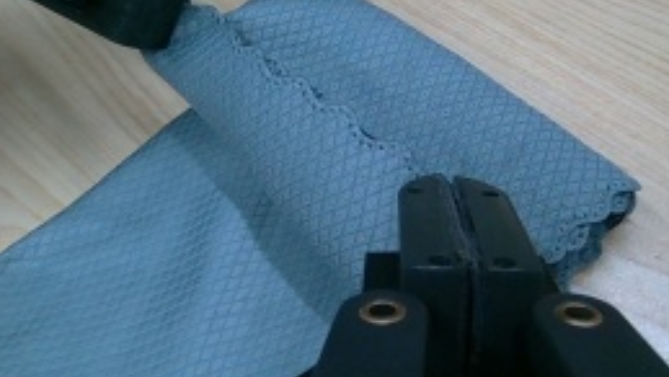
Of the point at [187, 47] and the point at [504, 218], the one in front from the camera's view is the point at [504, 218].
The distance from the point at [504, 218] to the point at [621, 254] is 6.4 centimeters.
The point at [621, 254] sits 12.8 centimeters from the camera.
